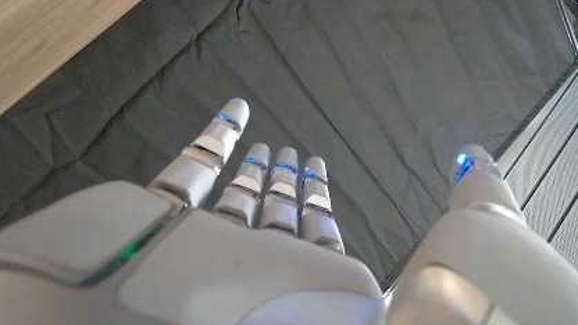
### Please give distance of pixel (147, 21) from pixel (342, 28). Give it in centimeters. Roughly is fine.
around 38 cm

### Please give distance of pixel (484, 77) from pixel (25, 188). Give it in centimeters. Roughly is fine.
around 104 cm

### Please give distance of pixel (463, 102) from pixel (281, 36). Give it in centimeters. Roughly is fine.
around 54 cm

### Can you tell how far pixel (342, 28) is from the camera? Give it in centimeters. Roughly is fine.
around 69 cm

